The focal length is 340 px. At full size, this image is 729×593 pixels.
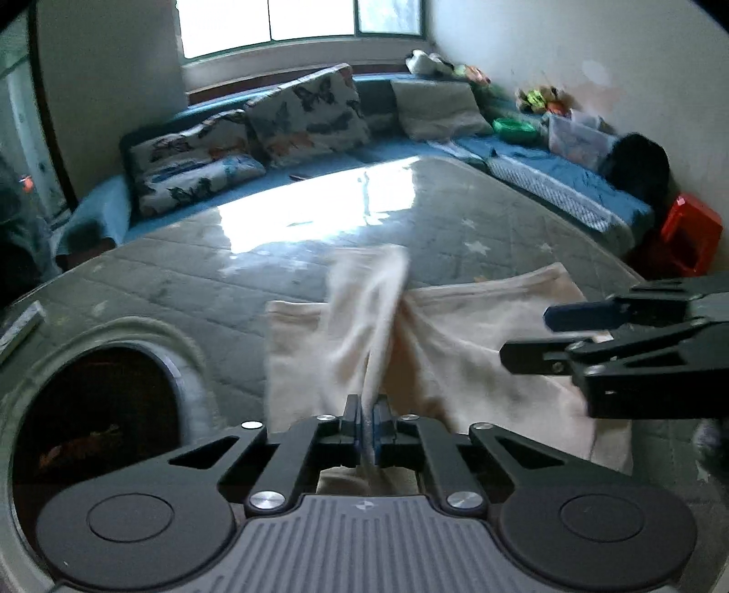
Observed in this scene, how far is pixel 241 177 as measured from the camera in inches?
52.77

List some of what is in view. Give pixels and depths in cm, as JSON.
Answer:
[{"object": "cream garment", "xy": [478, 347], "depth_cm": 22.3}]

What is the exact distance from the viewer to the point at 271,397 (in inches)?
8.48

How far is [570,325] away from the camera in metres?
0.199

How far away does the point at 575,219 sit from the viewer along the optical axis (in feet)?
3.894

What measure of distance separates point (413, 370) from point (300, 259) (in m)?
0.190

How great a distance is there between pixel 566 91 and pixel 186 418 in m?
2.401

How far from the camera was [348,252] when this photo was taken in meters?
0.328

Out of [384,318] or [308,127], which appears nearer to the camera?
[384,318]

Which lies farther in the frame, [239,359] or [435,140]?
[435,140]

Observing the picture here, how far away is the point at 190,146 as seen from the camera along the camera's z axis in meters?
1.294

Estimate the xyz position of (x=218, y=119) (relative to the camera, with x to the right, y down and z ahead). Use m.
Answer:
(-0.715, -0.987, 1.318)

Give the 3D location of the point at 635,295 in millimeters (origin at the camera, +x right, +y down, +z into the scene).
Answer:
(176, -18, 169)

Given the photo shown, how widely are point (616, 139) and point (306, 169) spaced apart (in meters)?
1.587

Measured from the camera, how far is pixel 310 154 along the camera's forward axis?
5.029ft

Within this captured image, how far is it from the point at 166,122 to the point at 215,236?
1486mm

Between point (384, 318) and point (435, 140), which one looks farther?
point (435, 140)

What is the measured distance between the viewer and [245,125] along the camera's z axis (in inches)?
55.02
